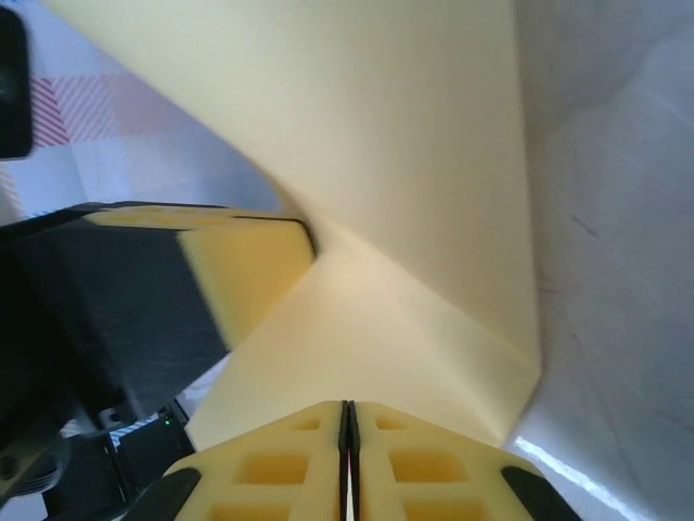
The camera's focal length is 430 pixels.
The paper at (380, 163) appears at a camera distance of 0.100 metres.
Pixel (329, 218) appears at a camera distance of 0.126 metres.
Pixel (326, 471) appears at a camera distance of 0.062 metres.
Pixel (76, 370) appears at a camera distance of 0.121 metres.
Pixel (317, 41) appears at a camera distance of 0.105 metres.
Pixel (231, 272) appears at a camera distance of 0.115 metres.
